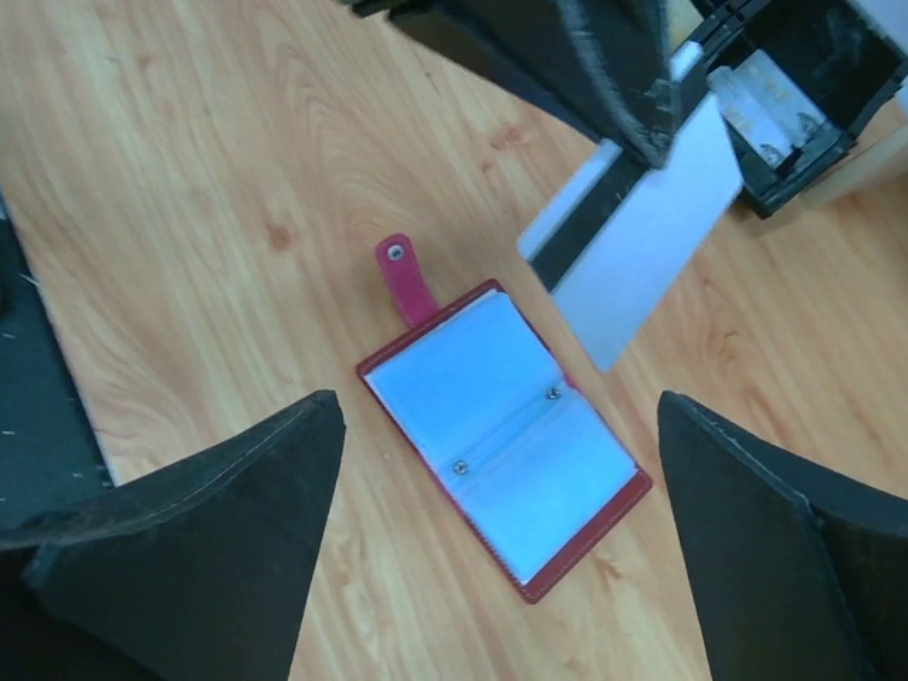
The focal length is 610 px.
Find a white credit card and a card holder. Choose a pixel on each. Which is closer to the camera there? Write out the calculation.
White credit card: pixel (612, 240), depth ≈ 16.4 cm
Card holder: pixel (541, 478), depth ≈ 33.9 cm
Compare the depths: 16.4 < 33.9
Closer: white credit card
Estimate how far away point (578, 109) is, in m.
0.148
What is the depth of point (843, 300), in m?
0.474
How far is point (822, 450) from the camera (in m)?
0.420
